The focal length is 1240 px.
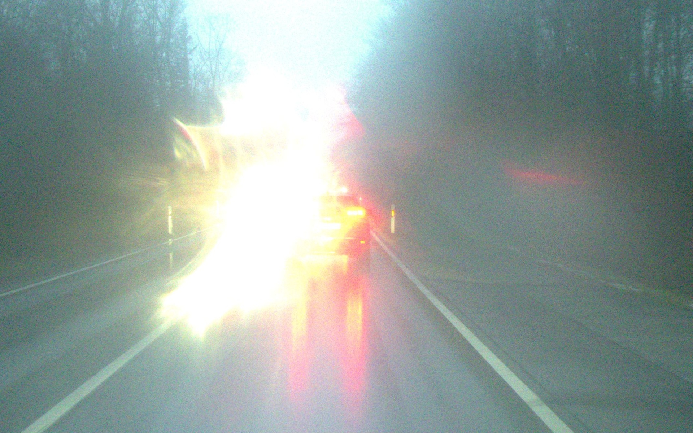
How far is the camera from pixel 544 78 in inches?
2134

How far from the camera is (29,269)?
2502 centimetres

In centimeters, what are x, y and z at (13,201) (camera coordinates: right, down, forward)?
(-1123, -34, 4193)

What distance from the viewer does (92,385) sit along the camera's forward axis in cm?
973

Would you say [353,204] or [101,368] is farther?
[353,204]

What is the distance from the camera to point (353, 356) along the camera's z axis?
23932 millimetres

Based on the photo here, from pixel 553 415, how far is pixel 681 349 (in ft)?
17.4

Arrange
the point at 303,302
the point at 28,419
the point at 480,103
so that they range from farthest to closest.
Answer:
the point at 480,103
the point at 303,302
the point at 28,419

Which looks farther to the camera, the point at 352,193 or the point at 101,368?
the point at 352,193

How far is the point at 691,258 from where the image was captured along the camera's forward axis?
30.1m

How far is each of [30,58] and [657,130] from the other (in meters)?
22.4

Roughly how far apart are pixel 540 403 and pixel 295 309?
48.8 ft

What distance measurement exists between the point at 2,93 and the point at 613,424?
1317 inches

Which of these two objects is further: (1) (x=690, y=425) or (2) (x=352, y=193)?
(2) (x=352, y=193)

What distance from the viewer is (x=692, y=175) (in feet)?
115

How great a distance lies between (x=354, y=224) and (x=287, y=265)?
152cm

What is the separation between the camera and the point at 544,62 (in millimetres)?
54004

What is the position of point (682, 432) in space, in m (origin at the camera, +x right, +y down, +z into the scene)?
(2.24, 1.45, 8.18)

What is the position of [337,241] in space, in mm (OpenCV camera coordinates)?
(-130, 561, 23961)

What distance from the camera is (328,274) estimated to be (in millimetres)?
24016

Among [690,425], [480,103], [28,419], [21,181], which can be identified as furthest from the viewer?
[480,103]

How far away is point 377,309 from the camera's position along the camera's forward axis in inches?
947

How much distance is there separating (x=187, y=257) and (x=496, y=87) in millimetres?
22256
